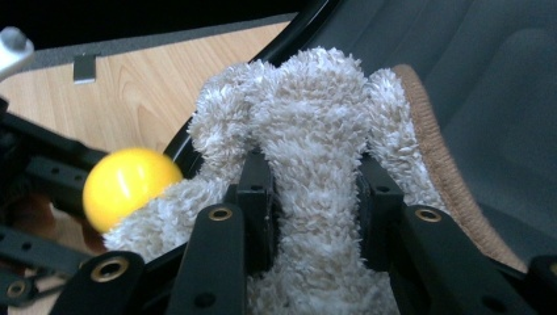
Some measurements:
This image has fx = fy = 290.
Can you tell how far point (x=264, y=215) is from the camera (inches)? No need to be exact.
3 inches, roughly.

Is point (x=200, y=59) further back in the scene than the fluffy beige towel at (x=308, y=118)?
Yes

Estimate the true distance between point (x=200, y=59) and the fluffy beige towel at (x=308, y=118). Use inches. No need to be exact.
My estimate is 12 inches.

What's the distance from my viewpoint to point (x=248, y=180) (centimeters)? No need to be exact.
Roughly 8 centimeters from the viewpoint.

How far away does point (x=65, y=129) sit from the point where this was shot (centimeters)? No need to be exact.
I'd estimate 27 centimeters.

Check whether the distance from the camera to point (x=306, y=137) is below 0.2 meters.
Yes

